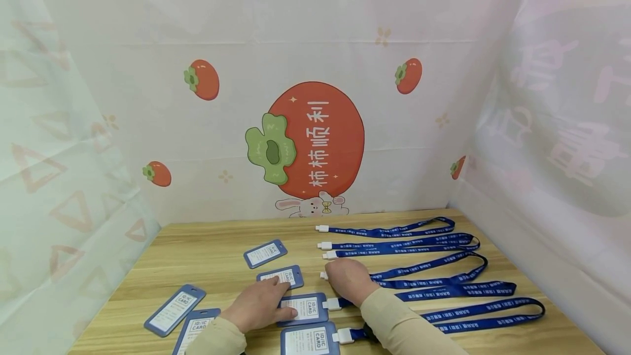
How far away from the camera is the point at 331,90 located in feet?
1.944

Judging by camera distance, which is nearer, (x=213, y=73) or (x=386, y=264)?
(x=213, y=73)

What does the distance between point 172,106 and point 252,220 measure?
0.430 m

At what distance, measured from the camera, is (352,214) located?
816 millimetres

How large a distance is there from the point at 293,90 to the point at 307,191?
336mm

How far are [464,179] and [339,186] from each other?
1.385ft

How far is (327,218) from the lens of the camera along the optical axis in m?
0.784

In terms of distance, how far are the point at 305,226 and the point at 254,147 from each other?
1.035 feet

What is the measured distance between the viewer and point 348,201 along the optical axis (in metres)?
0.780

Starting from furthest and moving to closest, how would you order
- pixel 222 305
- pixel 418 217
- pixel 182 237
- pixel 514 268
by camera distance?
pixel 418 217 → pixel 182 237 → pixel 514 268 → pixel 222 305

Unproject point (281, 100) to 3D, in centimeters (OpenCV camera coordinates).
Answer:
(-10.0, -21.6, 58.7)

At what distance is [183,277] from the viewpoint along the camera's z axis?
0.580 m

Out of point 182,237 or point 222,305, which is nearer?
point 222,305

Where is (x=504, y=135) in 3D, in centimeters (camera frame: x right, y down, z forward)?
(49.5, -12.5, 62.8)

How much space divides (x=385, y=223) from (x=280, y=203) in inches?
13.89

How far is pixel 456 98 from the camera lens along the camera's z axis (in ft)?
2.119

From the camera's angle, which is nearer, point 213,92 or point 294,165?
point 213,92

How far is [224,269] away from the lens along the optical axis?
1.988 ft

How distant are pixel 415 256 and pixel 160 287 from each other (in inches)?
25.66

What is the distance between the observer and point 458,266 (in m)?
0.602

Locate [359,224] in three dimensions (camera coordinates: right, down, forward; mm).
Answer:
(124, 173, 758)

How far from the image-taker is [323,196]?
0.757 meters

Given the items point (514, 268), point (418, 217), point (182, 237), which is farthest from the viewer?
point (418, 217)
